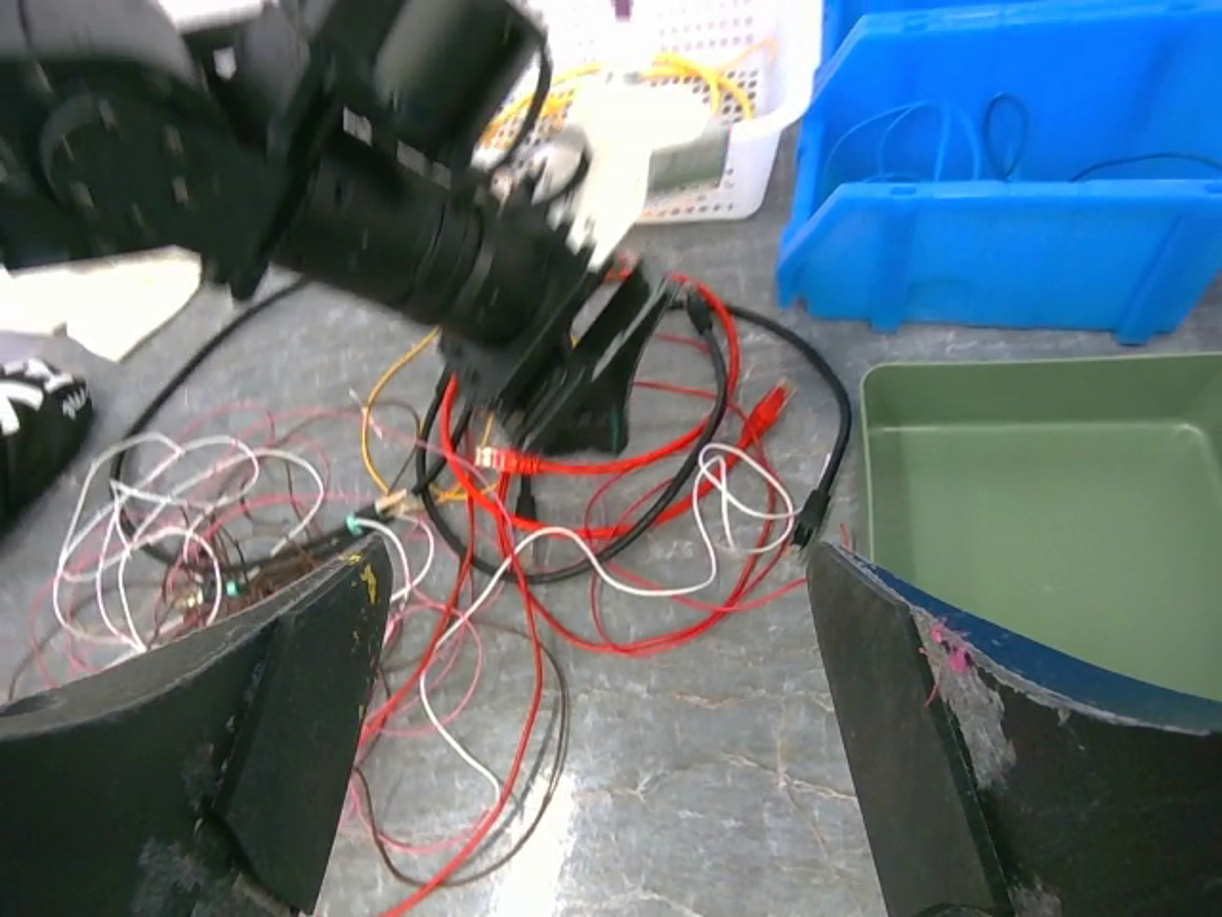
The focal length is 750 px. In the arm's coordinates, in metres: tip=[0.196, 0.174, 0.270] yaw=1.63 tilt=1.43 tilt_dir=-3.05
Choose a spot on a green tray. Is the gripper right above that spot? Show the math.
Green tray: at (1045, 495)
Going straight down, the gripper lands at: (733, 777)
Offset right in the picture ≈ 0.179 m
Offset up in the picture ≈ 0.130 m
Picture right, in the arm's axes = (cos(yaw), sin(yaw)) = (cos(1.63), sin(1.63)) = (-0.059, 0.998)
Picture up, in the arm's axes = (-sin(yaw), cos(yaw)) = (-0.998, -0.059)
Move = offset right * picture right + offset up * picture up = 0.179 * (-0.059, 0.998) + 0.130 * (-0.998, -0.059) = (-0.140, 0.171) m
Target = tip + move = (0.196, 0.174) + (-0.140, 0.171) = (0.056, 0.345) m
Length of the move = sqrt((-0.140)^2 + 0.171^2) = 0.221 m
Lined up (within 0.02 m)? 0.221 >= 0.02, so no
